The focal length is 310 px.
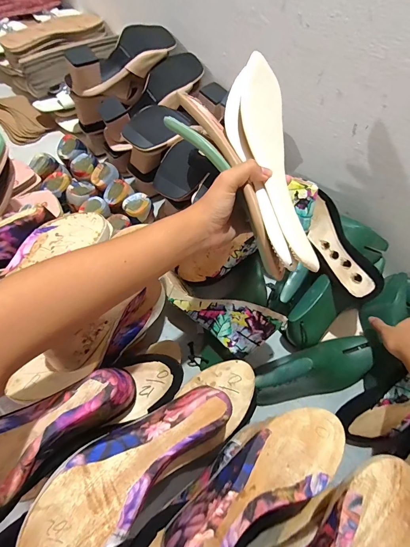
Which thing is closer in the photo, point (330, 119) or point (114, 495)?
point (114, 495)

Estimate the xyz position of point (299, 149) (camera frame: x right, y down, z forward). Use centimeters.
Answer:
(18.9, -24.7, 61.2)

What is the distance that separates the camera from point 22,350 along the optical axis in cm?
22.6

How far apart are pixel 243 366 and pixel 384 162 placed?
39.6 cm

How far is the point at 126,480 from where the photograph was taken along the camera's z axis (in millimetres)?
280

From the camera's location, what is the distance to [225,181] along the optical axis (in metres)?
0.301

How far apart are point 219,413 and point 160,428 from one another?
6.1cm

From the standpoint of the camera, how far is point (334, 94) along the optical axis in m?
0.490

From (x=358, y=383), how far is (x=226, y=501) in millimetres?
366

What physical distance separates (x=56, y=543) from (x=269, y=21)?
713 millimetres

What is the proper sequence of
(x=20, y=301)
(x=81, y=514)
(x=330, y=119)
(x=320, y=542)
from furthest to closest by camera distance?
(x=330, y=119), (x=320, y=542), (x=81, y=514), (x=20, y=301)

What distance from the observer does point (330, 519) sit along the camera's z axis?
29.5 centimetres

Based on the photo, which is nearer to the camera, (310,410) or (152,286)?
(310,410)

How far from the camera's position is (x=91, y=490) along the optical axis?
0.272 meters

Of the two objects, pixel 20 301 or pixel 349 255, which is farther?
pixel 349 255

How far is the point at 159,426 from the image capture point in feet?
1.000

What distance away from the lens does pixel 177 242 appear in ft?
0.987

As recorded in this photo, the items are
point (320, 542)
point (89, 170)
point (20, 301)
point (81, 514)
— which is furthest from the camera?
point (89, 170)

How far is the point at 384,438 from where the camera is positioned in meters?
0.488

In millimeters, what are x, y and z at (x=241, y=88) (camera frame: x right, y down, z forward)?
(39, -197, 325)

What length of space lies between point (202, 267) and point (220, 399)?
0.911 ft

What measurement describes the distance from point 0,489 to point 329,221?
556 millimetres

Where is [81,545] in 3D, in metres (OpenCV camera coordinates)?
(-0.103, 0.227, 0.256)
